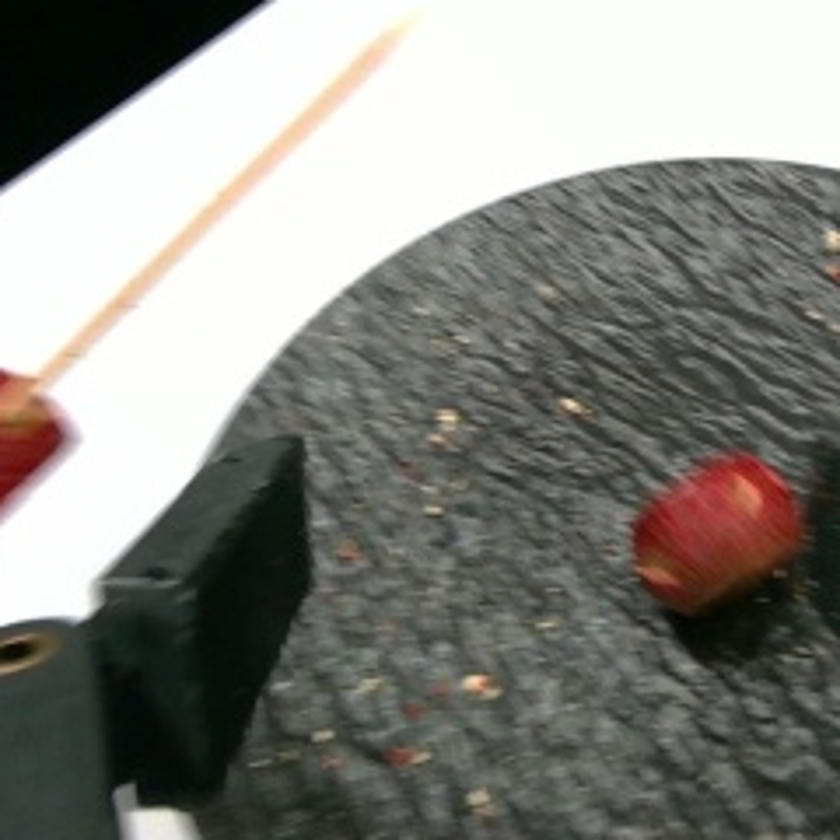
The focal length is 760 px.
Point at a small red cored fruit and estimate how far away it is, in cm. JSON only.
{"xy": [719, 530], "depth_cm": 13.7}
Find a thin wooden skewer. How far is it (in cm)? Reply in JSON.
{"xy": [12, 407], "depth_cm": 11.3}
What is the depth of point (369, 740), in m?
0.152
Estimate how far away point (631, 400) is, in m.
0.185
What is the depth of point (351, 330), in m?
0.219
